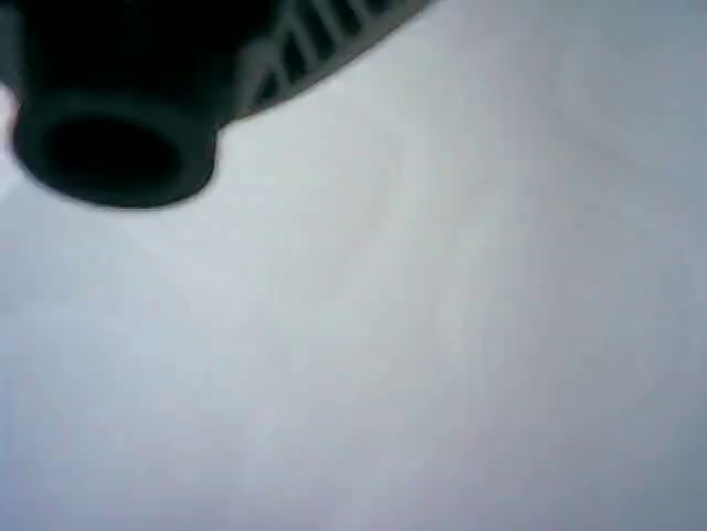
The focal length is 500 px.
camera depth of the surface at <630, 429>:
0.25m
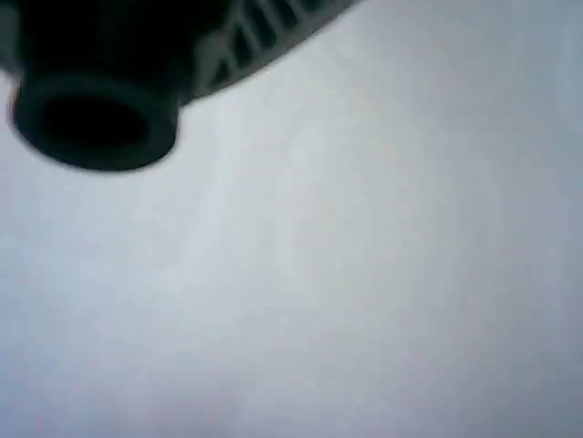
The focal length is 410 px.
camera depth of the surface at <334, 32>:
0.18m
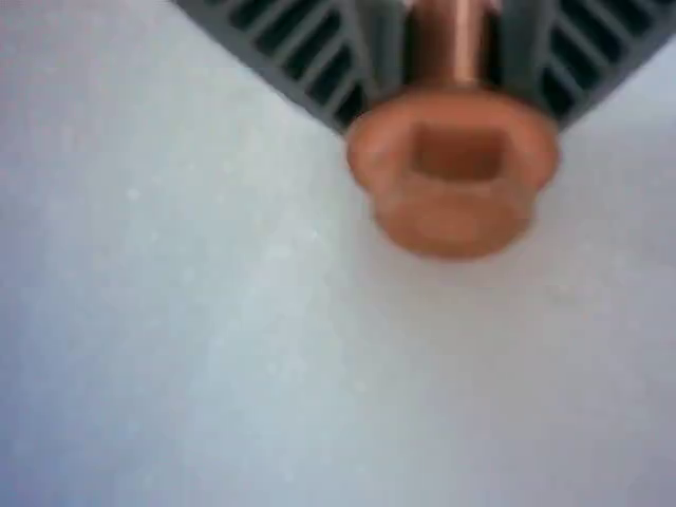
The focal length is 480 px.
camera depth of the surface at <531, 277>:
0.14m
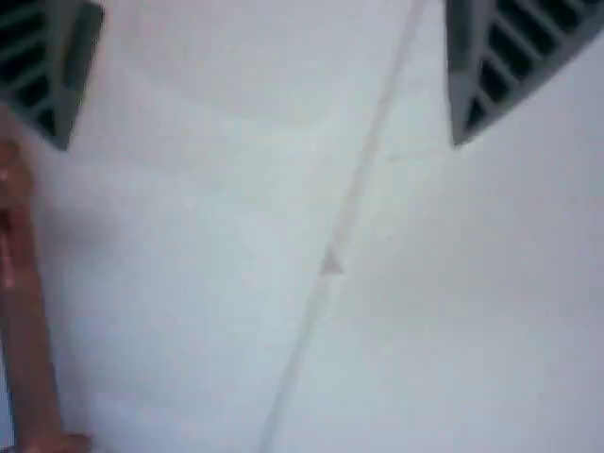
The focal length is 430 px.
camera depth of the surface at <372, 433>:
0.20m
